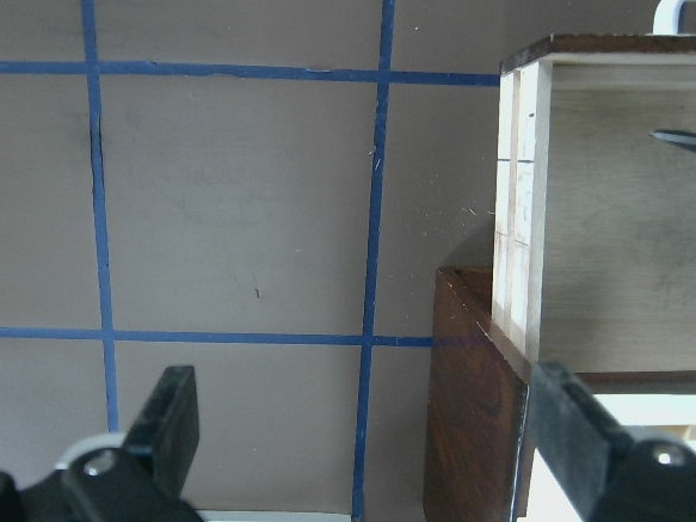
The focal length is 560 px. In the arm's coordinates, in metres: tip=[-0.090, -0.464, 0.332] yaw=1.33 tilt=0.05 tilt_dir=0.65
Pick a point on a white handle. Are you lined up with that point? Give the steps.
White handle: pixel (667, 11)
Going straight down, the gripper lands at: (330, 187)
Gap right in the picture ~ 0.192 m
Gap up in the picture ~ 0.121 m
Picture right, in the arm's axes = (cos(yaw), sin(yaw)) = (cos(1.33), sin(1.33)) = (0.238, 0.971)
Picture up, in the arm's axes = (-sin(yaw), cos(yaw)) = (-0.971, 0.238)
Move = gap right * picture right + gap up * picture up = 0.192 * (0.238, 0.971) + 0.121 * (-0.971, 0.238) = (-0.072, 0.215) m
Target = tip + move = (-0.090, -0.464) + (-0.072, 0.215) = (-0.162, -0.249) m
Distance to move = sqrt((-0.072)**2 + 0.215**2) = 0.227 m
Lined up (within 0.02 m)? 0.227 >= 0.02, so no
